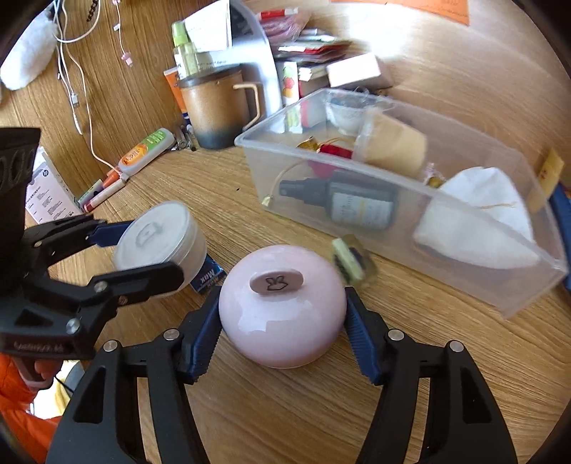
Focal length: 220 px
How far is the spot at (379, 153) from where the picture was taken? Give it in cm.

The spot at (379, 153) sits about 17.6 cm away.

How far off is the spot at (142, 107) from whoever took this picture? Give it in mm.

About 290 mm.

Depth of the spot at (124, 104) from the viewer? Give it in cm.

That's 25.8 cm.

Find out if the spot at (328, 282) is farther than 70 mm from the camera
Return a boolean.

True

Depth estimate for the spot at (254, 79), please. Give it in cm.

It's roughly 24.9 cm from the lens.

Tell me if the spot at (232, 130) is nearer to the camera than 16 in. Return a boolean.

True

